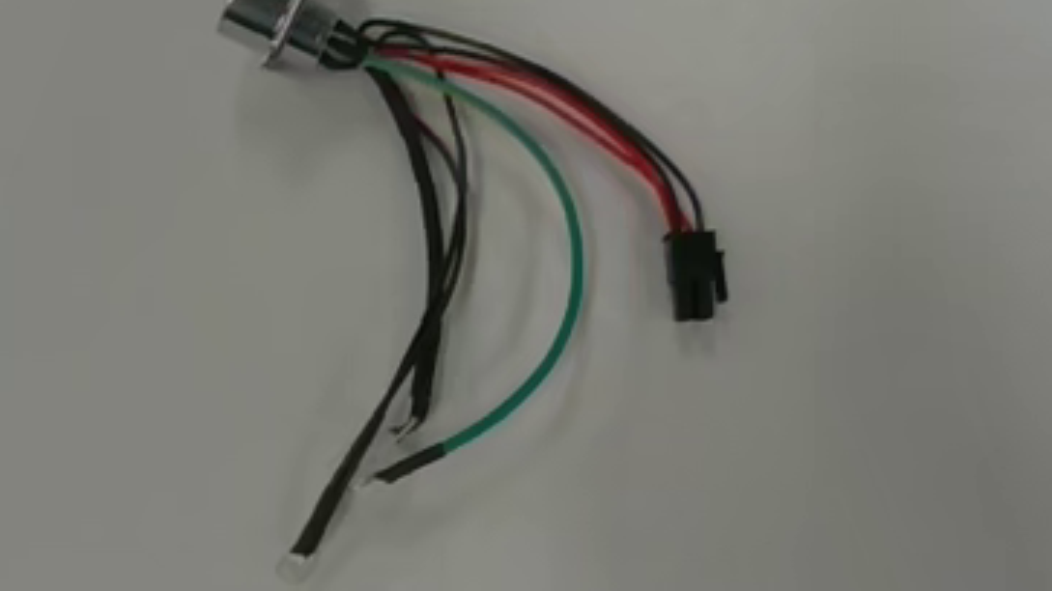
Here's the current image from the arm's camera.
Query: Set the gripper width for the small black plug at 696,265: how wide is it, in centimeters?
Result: 1.6 centimeters.
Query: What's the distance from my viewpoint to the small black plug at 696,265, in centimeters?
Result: 32.6 centimeters.
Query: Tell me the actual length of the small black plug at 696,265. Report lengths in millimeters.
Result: 26 millimeters.
